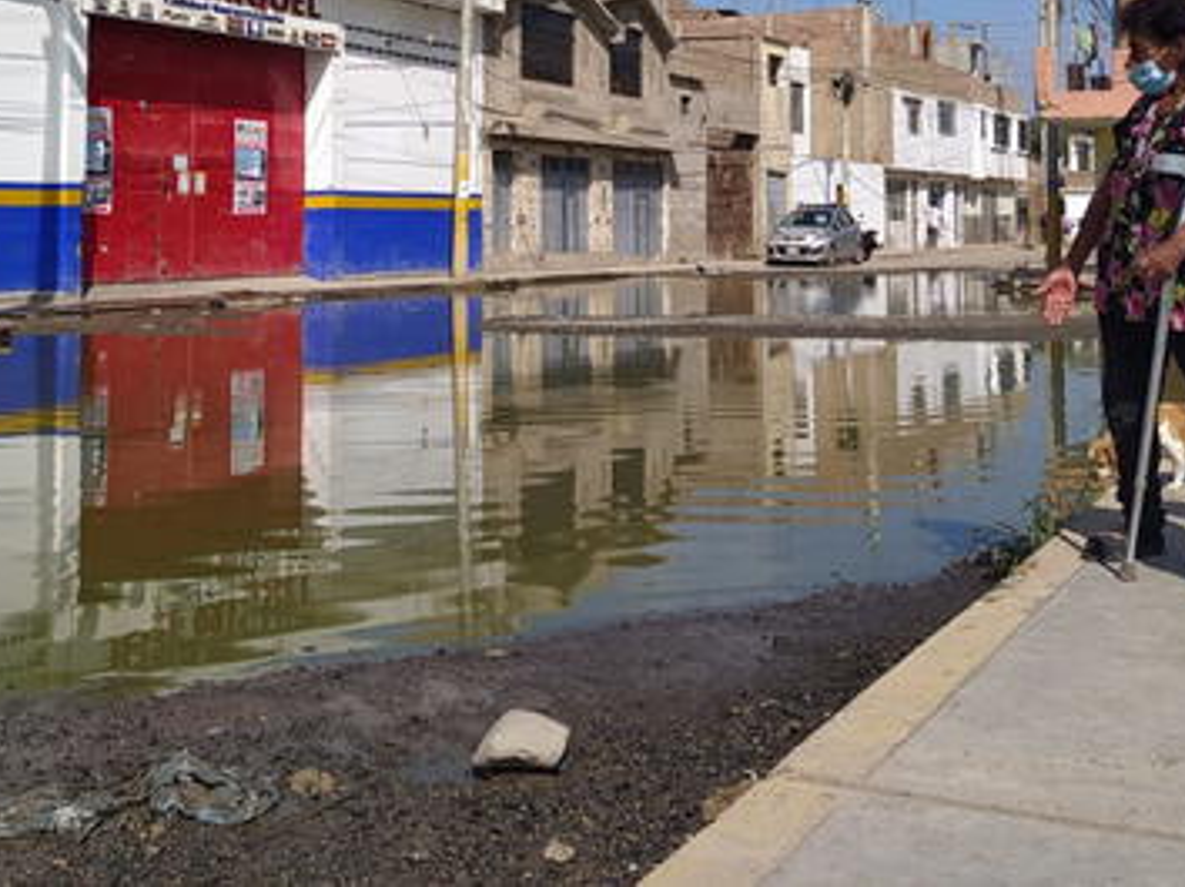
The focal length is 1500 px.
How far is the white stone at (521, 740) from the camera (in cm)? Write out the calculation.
Opposite edges: (474, 748), (569, 747)
Actual size ≈ 19.8 cm
Size in the image = √((569 - 474)² + (748 - 747)²) = 95 px
Distance = focal length × actual size / size in the image = 1500 × 19.8 / 95 = 312.6 cm
